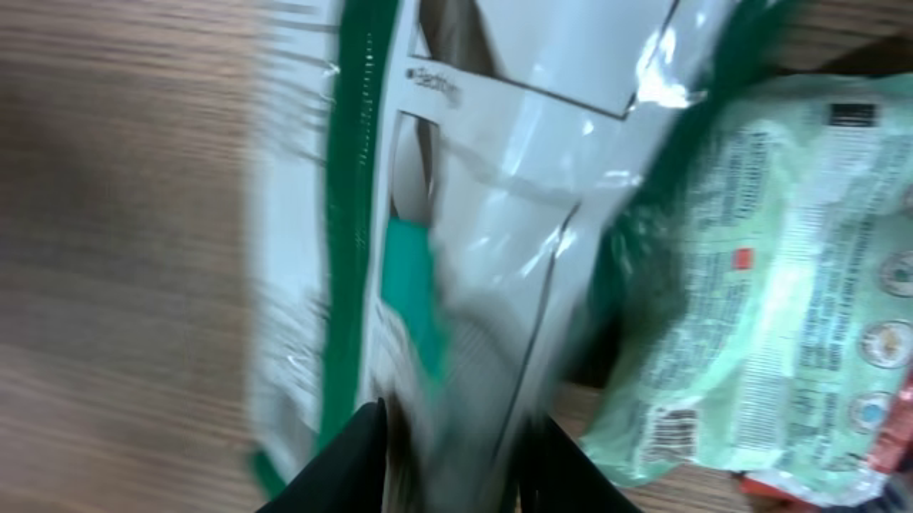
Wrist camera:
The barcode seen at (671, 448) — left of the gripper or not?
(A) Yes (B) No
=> (B)
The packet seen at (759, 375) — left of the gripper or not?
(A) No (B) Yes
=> (A)
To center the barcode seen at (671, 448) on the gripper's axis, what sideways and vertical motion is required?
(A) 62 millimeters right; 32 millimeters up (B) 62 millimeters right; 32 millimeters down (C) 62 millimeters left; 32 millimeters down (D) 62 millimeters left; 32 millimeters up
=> (B)
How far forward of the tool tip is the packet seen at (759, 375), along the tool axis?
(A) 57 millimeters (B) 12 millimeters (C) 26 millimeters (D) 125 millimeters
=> (C)
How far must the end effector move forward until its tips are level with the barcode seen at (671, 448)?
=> 24 millimeters
